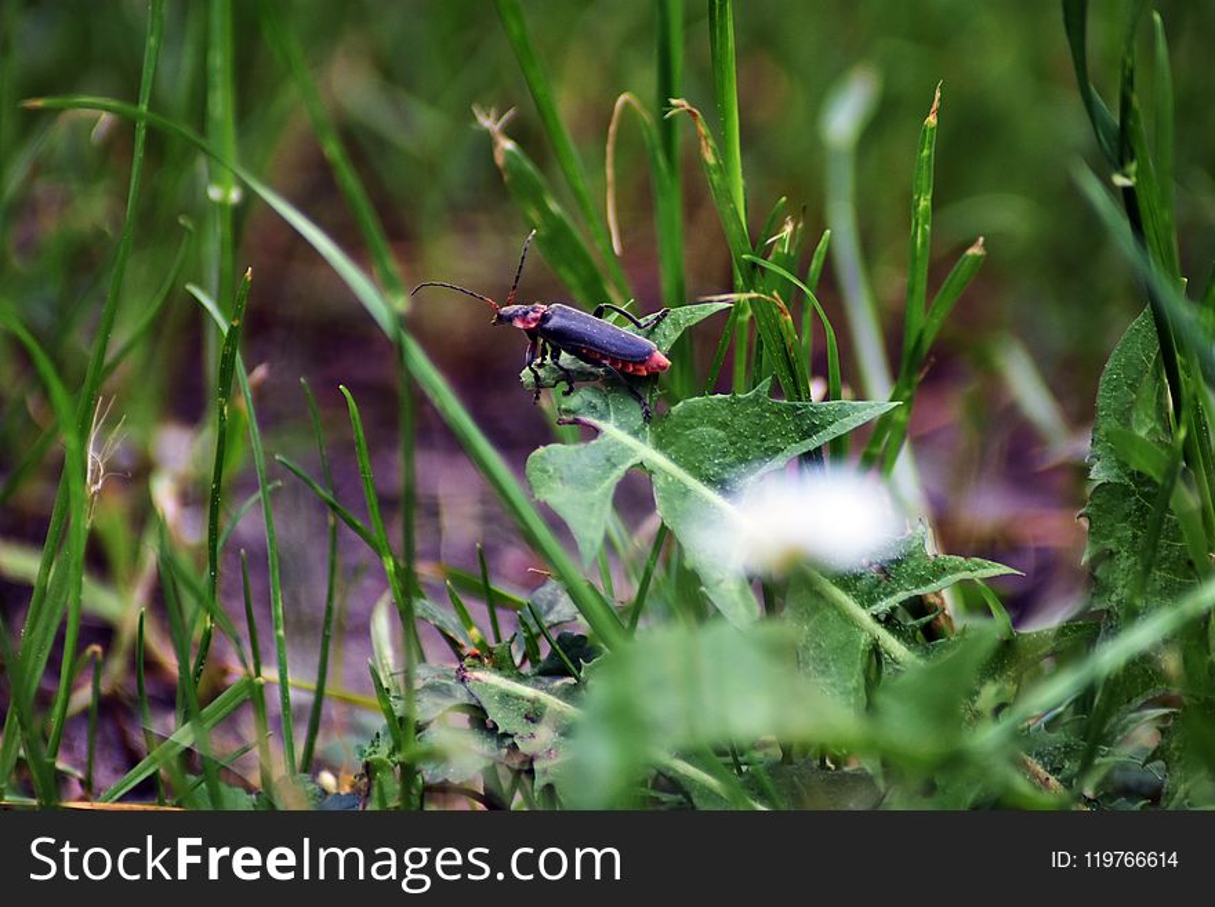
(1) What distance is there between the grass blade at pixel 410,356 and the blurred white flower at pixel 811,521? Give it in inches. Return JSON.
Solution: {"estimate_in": 1.3}
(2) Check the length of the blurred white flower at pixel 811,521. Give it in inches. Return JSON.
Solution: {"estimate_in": 0.5}
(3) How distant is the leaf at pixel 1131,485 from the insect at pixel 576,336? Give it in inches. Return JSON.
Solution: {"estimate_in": 1.8}
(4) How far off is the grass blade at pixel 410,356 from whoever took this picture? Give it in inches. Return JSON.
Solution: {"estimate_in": 5.4}
